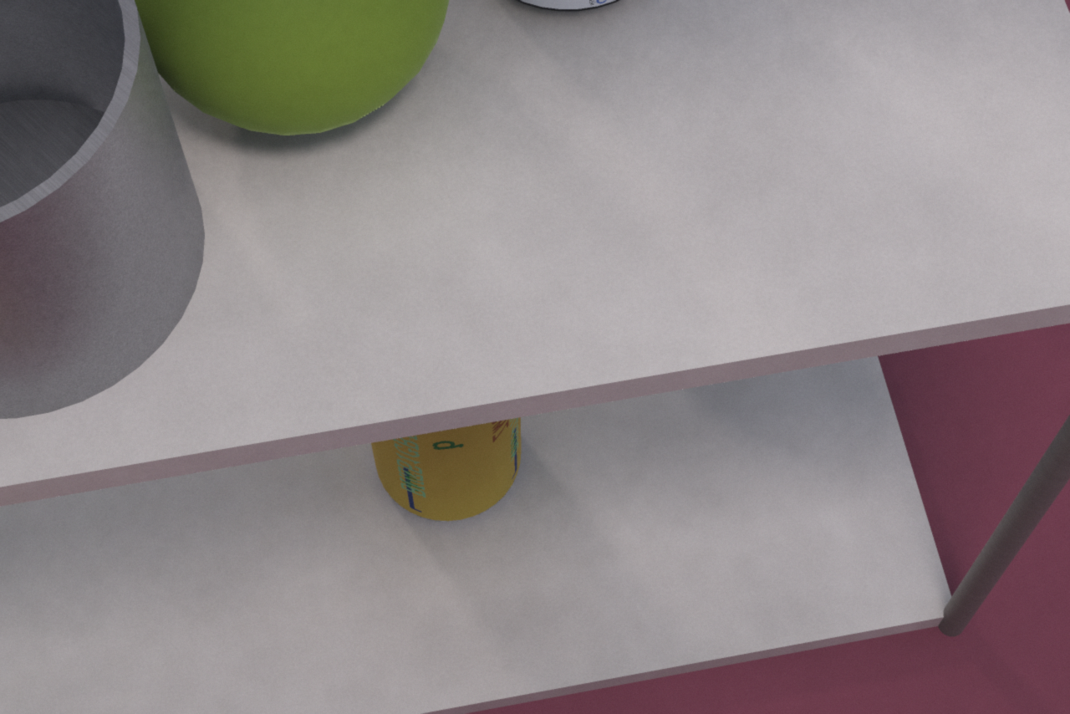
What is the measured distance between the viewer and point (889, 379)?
675mm

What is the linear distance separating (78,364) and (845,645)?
1.108ft

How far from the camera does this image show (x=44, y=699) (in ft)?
2.00

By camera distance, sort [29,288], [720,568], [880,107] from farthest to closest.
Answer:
[720,568] > [880,107] > [29,288]

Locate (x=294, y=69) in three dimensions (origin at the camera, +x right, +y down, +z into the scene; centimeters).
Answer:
(-5.1, -6.2, 38.0)

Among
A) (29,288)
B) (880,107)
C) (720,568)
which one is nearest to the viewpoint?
(29,288)

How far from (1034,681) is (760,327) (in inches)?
10.98

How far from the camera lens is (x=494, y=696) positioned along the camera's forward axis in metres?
0.61

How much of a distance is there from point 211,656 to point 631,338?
27.4 cm

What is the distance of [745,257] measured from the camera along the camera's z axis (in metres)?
0.41

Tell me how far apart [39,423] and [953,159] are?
0.22 metres

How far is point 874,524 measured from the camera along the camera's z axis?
2.093 feet

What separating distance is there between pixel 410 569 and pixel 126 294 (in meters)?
0.27

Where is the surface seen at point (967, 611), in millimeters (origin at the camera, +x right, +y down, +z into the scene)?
(147, 87, 605)

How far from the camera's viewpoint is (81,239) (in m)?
0.35

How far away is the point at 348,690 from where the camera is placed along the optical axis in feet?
2.00

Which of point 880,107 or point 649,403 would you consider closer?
point 880,107

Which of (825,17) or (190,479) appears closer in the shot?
(825,17)

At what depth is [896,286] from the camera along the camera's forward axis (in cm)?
40.9

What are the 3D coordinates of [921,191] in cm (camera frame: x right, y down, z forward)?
(9.1, -3.9, 42.0)

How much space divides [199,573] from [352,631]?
0.194 ft

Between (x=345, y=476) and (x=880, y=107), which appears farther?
(x=345, y=476)

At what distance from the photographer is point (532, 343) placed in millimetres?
402
